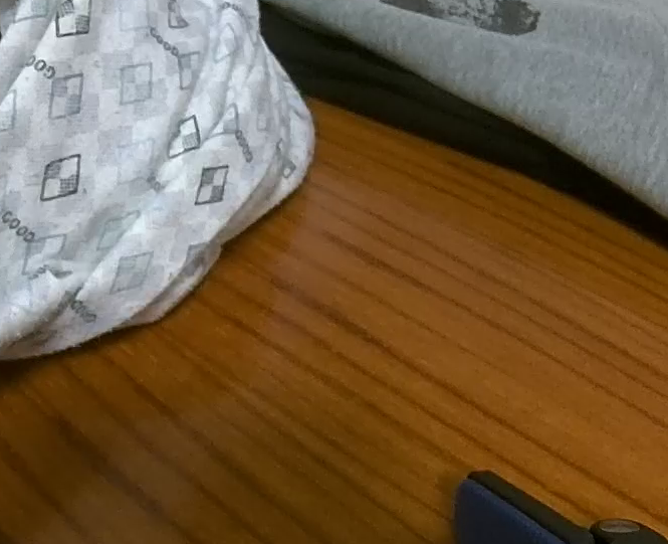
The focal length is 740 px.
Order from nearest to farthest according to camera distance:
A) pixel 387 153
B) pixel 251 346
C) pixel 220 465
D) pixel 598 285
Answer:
pixel 220 465 < pixel 251 346 < pixel 598 285 < pixel 387 153

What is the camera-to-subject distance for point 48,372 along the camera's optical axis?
0.177 metres

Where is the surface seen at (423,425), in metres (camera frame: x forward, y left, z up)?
(0.178, -0.022, -0.036)

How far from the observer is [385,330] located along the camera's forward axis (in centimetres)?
20.5

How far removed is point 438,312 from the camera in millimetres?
214

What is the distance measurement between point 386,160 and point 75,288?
14.6 cm

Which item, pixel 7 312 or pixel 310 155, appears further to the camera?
pixel 310 155

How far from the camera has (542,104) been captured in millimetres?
282

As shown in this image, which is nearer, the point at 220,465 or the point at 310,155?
the point at 220,465

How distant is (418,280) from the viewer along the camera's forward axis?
22.5 cm

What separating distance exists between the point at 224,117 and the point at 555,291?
0.113 meters

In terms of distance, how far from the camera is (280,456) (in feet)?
0.545

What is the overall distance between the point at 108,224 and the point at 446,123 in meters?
0.163

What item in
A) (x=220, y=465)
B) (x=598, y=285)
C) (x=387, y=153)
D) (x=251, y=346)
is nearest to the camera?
(x=220, y=465)

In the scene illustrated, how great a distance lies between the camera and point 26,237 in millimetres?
175

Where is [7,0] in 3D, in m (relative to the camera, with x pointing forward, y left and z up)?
(0.176, 0.083, 0.073)

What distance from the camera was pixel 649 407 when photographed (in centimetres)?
19.2

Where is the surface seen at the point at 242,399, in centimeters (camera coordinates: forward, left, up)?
(17.9, 2.2, -3.0)

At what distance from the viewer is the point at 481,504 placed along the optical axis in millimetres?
123

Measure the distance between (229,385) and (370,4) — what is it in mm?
221

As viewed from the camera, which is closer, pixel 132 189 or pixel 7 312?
pixel 7 312

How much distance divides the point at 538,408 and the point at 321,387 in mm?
56

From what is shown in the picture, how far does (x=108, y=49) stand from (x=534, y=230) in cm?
15.2
